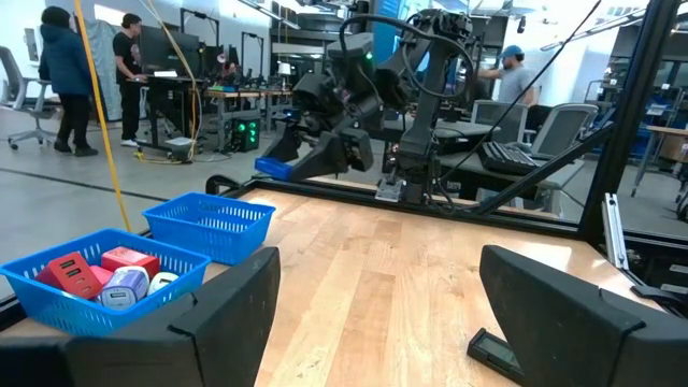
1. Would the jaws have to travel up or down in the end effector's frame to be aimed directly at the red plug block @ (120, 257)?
down
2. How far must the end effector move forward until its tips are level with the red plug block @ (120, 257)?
22.6 centimeters
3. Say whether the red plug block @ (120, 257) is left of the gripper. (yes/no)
yes
